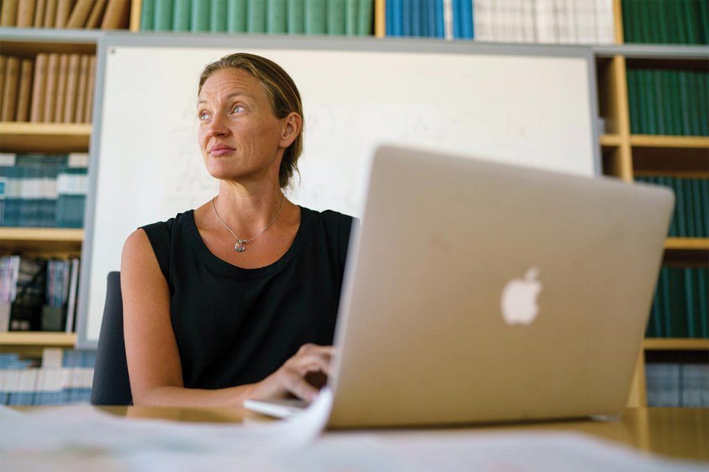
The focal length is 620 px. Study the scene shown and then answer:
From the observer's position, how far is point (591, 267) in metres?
0.62

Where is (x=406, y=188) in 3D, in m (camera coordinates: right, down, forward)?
(0.04, -0.04, 0.52)

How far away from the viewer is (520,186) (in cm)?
57

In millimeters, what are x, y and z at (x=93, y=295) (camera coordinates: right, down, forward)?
(-943, 216, 2256)

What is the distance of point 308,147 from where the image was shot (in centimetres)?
240

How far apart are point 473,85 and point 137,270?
1.70 meters

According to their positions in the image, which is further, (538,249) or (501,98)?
(501,98)

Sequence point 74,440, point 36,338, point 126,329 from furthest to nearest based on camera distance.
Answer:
point 36,338 > point 126,329 > point 74,440

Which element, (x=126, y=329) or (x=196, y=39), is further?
(x=196, y=39)

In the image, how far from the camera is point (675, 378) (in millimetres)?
2445

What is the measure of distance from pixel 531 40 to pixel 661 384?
1467mm

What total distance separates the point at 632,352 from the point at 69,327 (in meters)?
2.10

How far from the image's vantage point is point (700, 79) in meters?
2.56

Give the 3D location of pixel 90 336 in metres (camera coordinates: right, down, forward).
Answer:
(-0.94, 0.36, 2.23)

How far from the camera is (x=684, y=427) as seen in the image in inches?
26.9

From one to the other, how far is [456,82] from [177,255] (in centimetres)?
158

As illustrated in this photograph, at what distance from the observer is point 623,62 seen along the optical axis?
2539 millimetres

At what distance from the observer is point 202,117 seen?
4.88ft

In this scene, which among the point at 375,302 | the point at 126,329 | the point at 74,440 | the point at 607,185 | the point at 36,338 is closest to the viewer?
the point at 74,440

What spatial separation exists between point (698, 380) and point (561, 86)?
128 cm

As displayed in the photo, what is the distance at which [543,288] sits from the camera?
597 mm

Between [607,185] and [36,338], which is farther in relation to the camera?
[36,338]

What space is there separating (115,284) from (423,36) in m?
1.79
